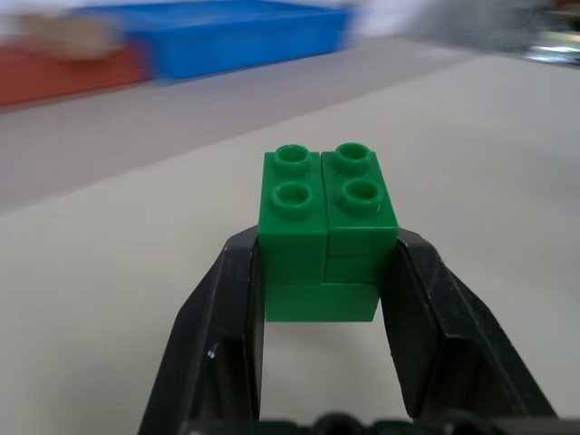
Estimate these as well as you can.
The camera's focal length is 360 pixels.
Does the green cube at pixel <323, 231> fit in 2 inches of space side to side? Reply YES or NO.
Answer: YES
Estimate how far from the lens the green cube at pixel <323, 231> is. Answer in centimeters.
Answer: 8.0 centimeters
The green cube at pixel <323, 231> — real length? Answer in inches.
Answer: 1.8 inches
